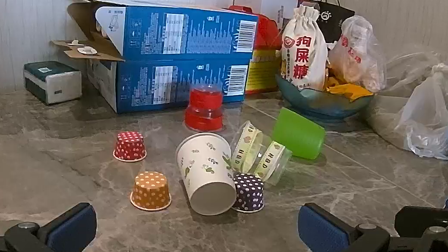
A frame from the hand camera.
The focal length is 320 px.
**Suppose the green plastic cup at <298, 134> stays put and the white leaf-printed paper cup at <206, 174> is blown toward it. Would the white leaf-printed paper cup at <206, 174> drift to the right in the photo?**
yes

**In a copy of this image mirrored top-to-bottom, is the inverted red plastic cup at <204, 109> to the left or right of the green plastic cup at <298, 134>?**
left

